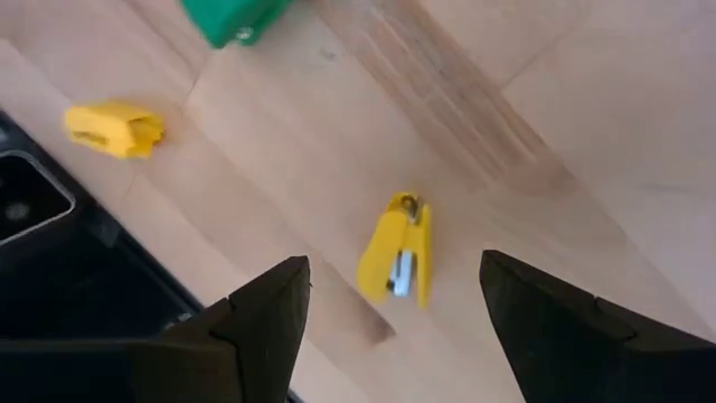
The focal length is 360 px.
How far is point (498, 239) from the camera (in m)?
0.13
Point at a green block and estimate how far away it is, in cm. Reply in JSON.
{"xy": [229, 20], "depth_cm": 10.3}
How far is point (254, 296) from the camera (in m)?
0.07
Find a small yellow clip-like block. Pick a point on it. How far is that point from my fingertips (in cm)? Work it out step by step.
Where the fingertips would meet: pixel (395, 266), depth ≈ 10.9 cm
Small yellow clip-like block: pixel (115, 128), depth ≈ 14.8 cm
Forward = object depth − fingertip depth = 14.8 − 10.9 = 3.9 cm
Right of the fingertips ≈ -11.1 cm
Down from the fingertips ≈ -5.0 cm
Distance = √(forward² + right² + down²) = √(3.9² + (-11.1)² + (-5.0)²) = 12.8 cm
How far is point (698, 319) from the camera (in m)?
0.11
